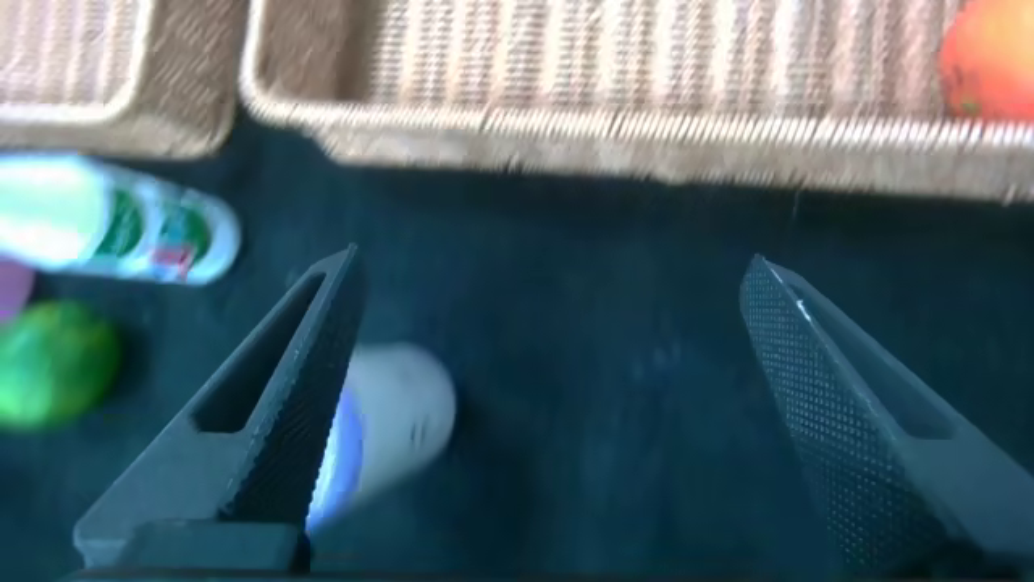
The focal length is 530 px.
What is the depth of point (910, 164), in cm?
19.9
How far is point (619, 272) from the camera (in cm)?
26.8
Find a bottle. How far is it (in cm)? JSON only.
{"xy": [102, 220], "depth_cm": 25.1}
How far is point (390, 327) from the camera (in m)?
0.302
